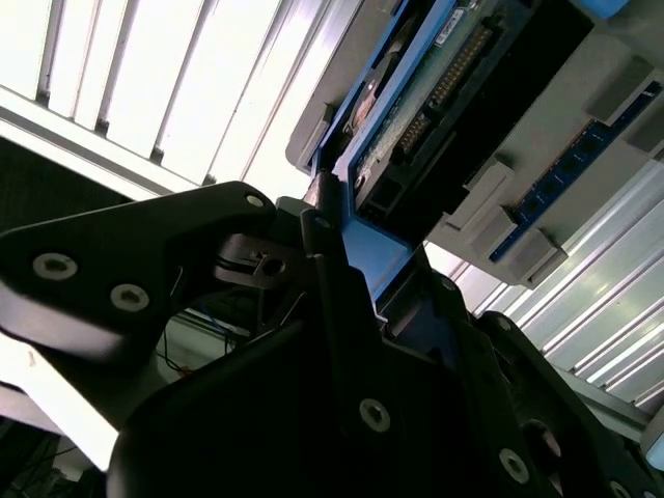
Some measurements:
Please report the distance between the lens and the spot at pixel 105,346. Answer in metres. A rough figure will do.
0.06
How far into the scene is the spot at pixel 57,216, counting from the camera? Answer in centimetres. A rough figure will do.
129
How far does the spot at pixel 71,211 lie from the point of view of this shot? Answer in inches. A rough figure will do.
50
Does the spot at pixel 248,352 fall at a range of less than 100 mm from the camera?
Yes
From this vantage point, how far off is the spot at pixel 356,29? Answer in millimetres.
235
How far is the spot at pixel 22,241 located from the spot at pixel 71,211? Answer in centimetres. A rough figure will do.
144
